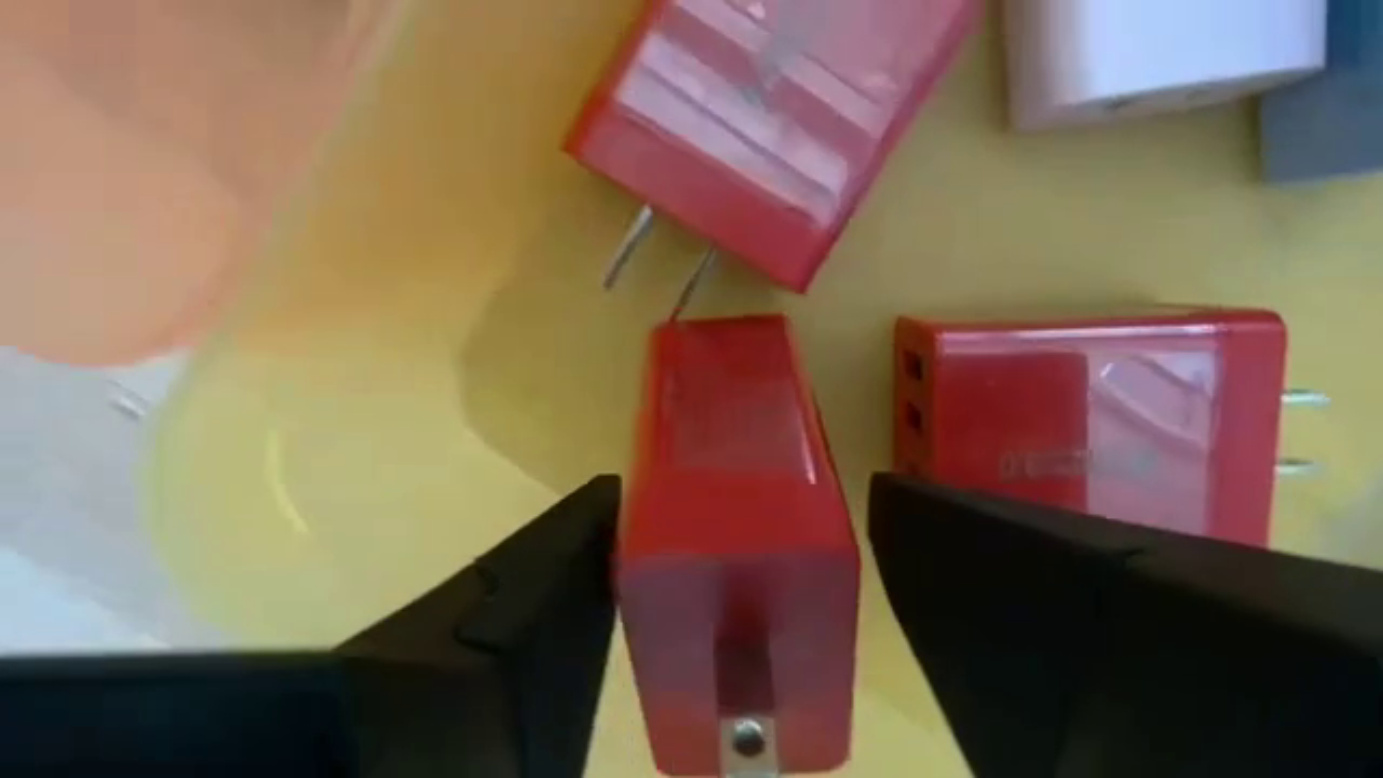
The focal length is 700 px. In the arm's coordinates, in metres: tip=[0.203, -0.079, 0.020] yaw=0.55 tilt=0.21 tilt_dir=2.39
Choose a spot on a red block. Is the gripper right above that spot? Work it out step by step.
Red block: at (737, 565)
Spot straight below the gripper: (756, 507)
Gap right in the picture: about -0.003 m
Gap up in the picture: about 0.005 m (measured parallel to the ground, though from here the point appears below the landing spot)
Picture right, in the arm's axes = (cos(yaw), sin(yaw)) = (cos(0.55), sin(0.55)) = (0.853, 0.523)
Picture up, in the arm's axes = (-sin(yaw), cos(yaw)) = (-0.523, 0.853)
Move = gap right * picture right + gap up * picture up = -0.003 * (0.853, 0.523) + 0.005 * (-0.523, 0.853) = (-0.005, 0.003) m
Goal = tip + move = (0.203, -0.079) + (-0.005, 0.003) = (0.198, -0.076) m
Length of the move = sqrt((-0.005)^2 + 0.003^2) = 0.006 m
Lined up (within 0.02 m)? 0.006 < 0.02, so yes
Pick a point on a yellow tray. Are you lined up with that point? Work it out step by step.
Yellow tray: at (411, 396)
Spot straight below the gripper: (756, 507)
Gap right in the picture: about -0.070 m
Gap up in the picture: about 0.011 m
Picture right, in the arm's axes = (cos(yaw), sin(yaw)) = (cos(0.55), sin(0.55)) = (0.853, 0.523)
Picture up, in the arm's axes = (-sin(yaw), cos(yaw)) = (-0.523, 0.853)
Move = gap right * picture right + gap up * picture up = -0.070 * (0.853, 0.523) + 0.011 * (-0.523, 0.853) = (-0.065, -0.027) m
Goal = tip + move = (0.203, -0.079) + (-0.065, -0.027) = (0.138, -0.106) m
Length of the move = sqrt((-0.065)^2 + (-0.027)^2) = 0.070 m
Lined up (within 0.02 m)? 0.070 >= 0.02, so no
